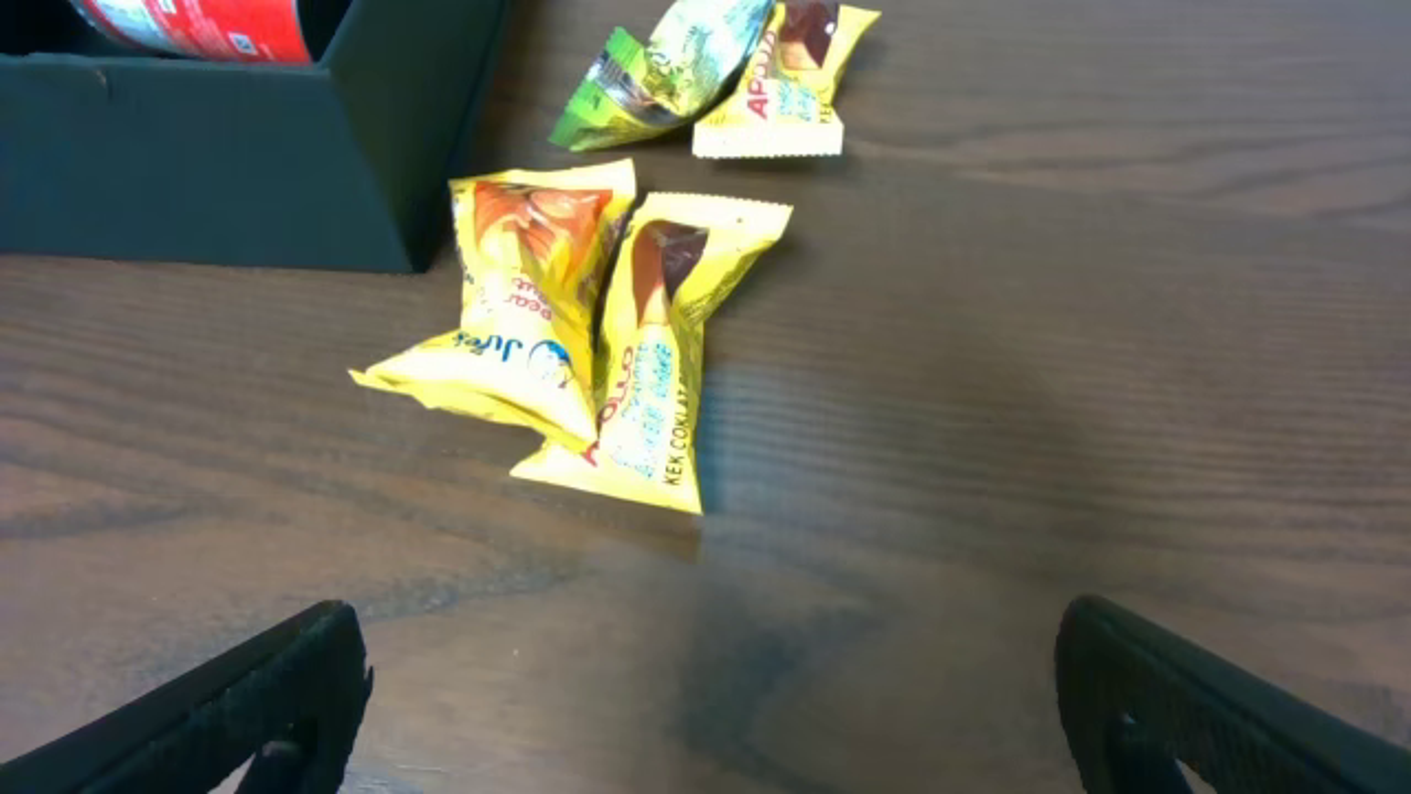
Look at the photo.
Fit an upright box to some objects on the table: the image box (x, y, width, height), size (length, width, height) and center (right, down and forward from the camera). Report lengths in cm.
yellow snack packet: [351, 159, 284, 291]; [10.6, 6.0, 3.8]; [-5.4, -3.5, 22.0] cm
yellow snack packet: [511, 194, 280, 320]; [10.1, 4.7, 3.0]; [-1.1, -1.5, 21.5] cm

